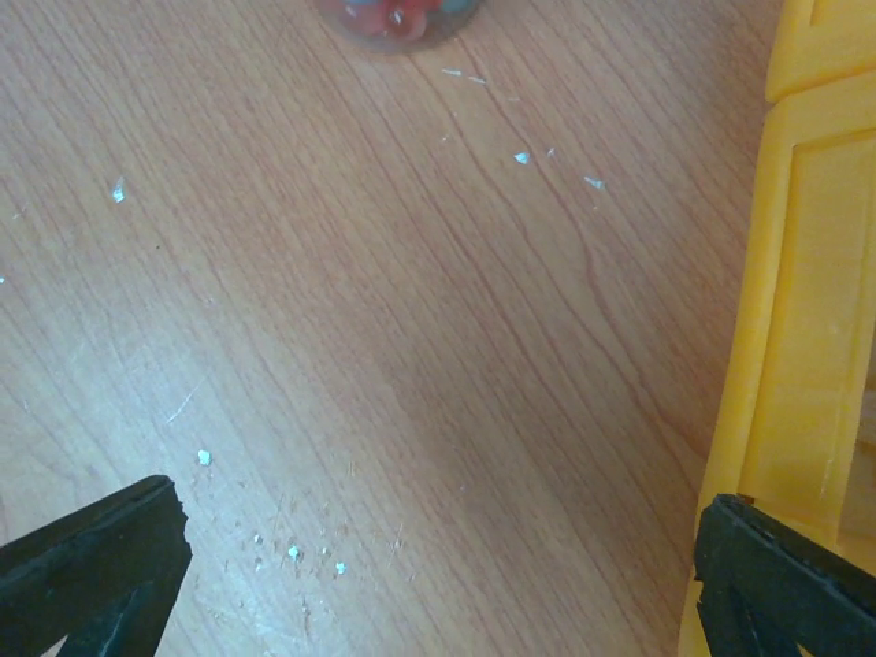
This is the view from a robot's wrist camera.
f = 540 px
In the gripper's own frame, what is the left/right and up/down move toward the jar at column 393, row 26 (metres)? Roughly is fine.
Left 0.02 m; up 0.09 m.
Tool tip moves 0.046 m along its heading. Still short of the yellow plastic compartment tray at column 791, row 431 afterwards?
No.
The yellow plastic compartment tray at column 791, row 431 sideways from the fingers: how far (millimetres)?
Right 80 mm.
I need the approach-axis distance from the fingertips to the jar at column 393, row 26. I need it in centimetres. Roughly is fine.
About 14 cm.
